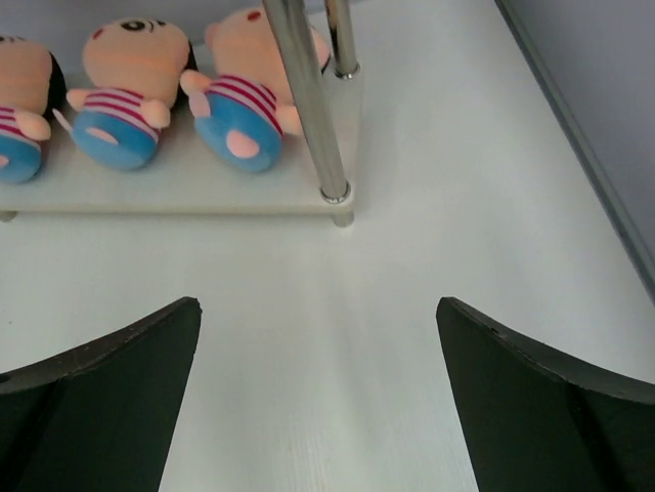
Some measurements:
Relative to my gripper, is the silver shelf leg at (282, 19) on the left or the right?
left
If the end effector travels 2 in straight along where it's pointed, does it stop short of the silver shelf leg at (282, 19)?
yes
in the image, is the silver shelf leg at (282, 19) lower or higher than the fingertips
higher
